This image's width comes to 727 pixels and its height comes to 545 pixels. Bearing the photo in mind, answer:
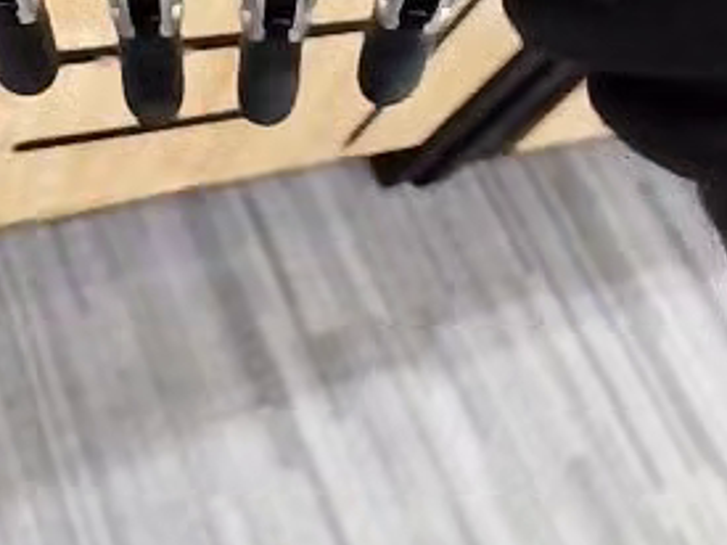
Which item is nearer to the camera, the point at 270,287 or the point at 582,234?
the point at 270,287

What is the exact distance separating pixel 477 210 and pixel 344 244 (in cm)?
17.7

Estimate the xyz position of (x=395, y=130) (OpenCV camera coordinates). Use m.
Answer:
(0.029, -0.144, 0.841)

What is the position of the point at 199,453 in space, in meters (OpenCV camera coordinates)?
(-0.140, 0.155, 0.665)

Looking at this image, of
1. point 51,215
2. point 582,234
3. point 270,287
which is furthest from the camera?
point 582,234

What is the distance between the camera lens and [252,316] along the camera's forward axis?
0.752m

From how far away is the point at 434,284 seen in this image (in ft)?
2.819

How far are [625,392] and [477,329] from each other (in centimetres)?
17.3

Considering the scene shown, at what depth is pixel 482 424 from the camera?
2.636 ft

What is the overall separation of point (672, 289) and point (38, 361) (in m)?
0.716

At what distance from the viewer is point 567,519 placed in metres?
0.793

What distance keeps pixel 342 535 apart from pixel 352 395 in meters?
0.131

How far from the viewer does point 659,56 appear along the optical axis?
9.0 centimetres

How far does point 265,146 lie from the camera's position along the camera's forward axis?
0.740 meters

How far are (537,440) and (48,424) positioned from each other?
0.472 meters

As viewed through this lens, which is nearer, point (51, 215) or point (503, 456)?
point (51, 215)

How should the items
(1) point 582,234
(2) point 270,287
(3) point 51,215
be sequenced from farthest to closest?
(1) point 582,234
(2) point 270,287
(3) point 51,215

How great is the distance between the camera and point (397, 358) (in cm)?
79.8

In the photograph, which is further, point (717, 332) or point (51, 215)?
point (717, 332)

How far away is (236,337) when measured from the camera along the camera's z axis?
0.734 meters

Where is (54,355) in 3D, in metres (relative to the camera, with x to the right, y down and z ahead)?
(-0.264, 0.071, 0.648)

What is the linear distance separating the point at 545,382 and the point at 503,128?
0.880 ft

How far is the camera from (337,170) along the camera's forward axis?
87.5cm
